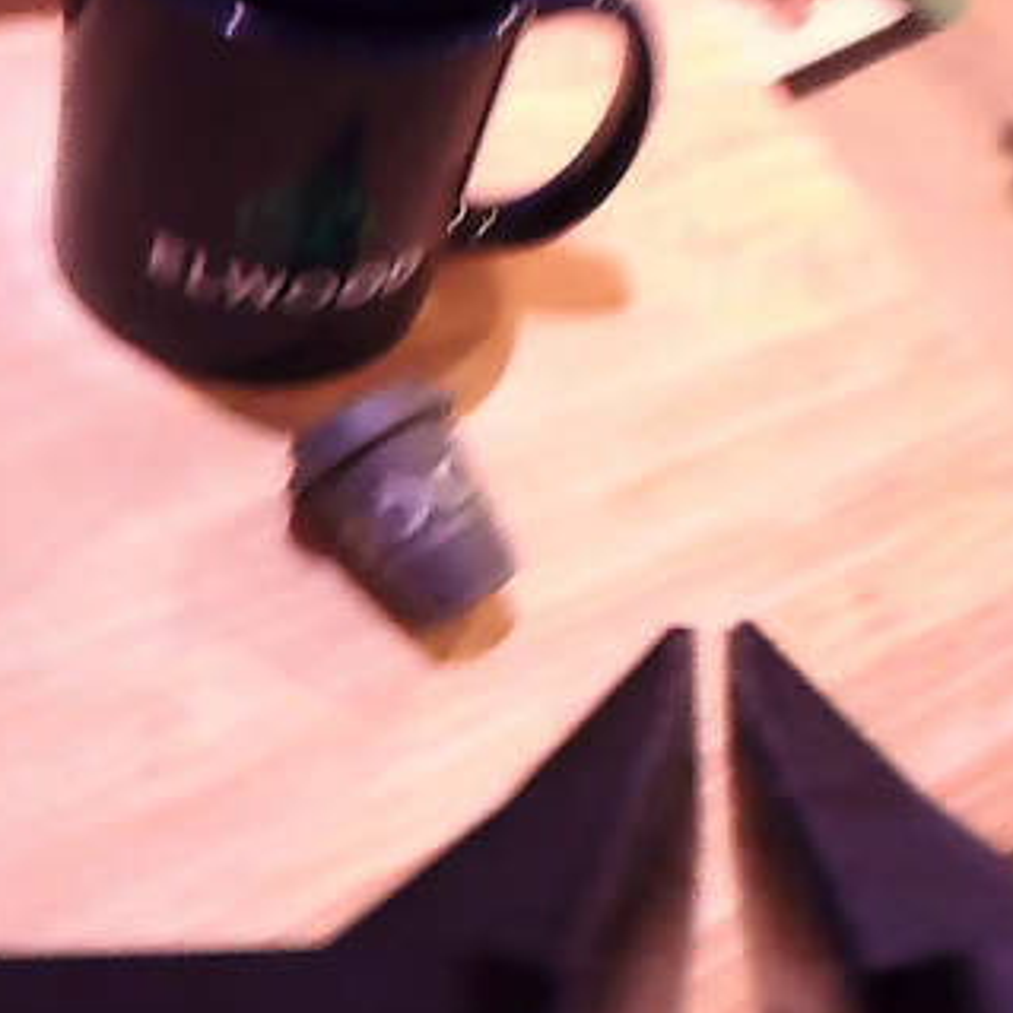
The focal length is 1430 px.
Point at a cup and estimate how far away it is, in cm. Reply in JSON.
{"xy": [293, 55], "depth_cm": 22.9}
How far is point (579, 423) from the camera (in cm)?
32.1
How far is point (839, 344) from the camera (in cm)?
36.5
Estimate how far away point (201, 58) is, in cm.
23.3
